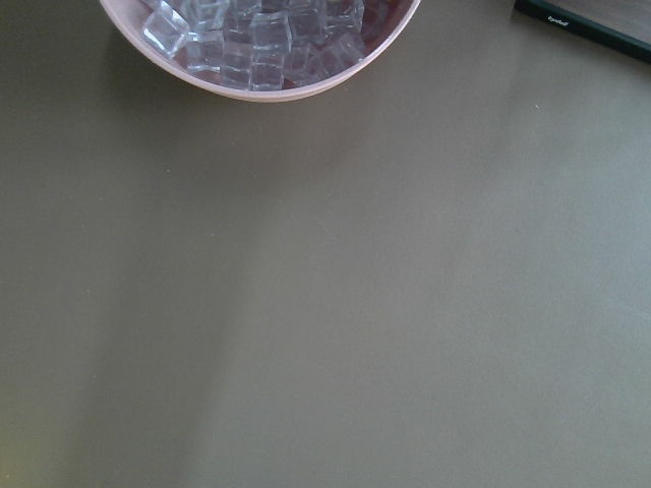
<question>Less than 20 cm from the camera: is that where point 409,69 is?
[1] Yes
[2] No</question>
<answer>[2] No</answer>
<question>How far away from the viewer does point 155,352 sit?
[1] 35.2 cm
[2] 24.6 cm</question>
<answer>[1] 35.2 cm</answer>
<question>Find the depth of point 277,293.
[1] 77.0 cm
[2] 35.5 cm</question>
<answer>[2] 35.5 cm</answer>
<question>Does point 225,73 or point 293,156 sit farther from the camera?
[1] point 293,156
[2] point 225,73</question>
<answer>[1] point 293,156</answer>
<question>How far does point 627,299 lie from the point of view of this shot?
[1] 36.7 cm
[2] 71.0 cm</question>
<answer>[1] 36.7 cm</answer>
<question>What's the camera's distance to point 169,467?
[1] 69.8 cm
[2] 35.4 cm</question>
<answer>[2] 35.4 cm</answer>
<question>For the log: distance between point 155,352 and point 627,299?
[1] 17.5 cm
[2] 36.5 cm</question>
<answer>[2] 36.5 cm</answer>
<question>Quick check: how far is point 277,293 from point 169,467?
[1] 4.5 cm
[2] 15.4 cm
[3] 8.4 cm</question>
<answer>[2] 15.4 cm</answer>
